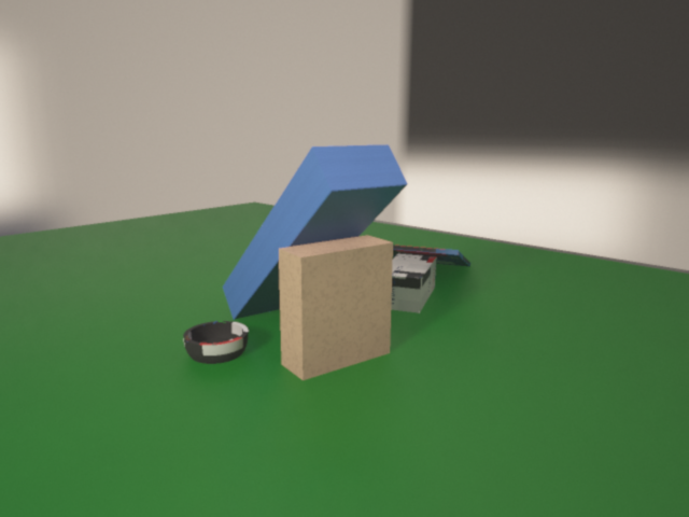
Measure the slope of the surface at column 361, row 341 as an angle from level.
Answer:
90 deg
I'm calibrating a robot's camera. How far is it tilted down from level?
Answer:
15 deg
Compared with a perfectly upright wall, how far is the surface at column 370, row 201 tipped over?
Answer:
50 deg
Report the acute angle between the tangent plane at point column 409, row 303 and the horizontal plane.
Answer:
90 deg
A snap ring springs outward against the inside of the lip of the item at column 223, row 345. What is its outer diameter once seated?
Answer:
4.3 cm
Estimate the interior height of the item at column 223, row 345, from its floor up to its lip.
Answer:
1.3 cm
